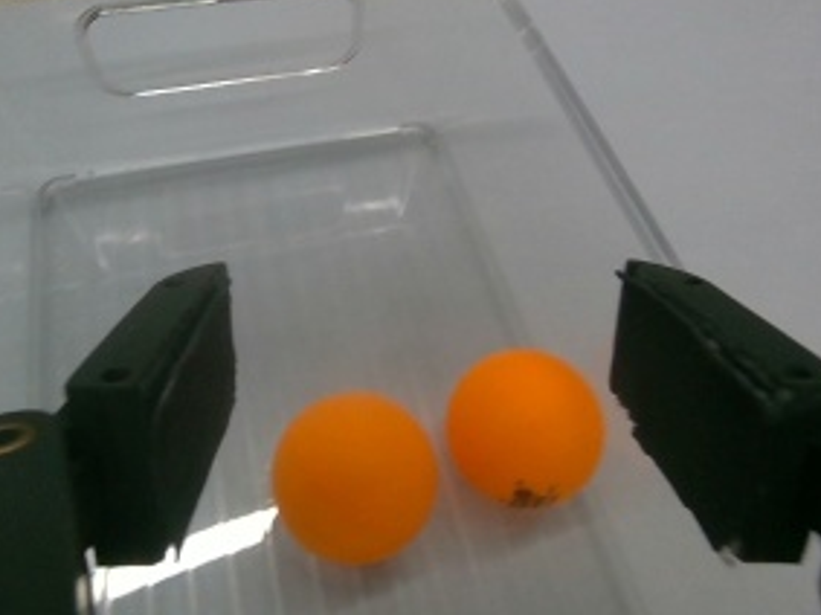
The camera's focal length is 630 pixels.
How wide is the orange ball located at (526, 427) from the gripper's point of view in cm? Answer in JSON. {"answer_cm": 3.8}
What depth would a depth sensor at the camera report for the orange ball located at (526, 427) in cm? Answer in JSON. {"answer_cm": 15.0}
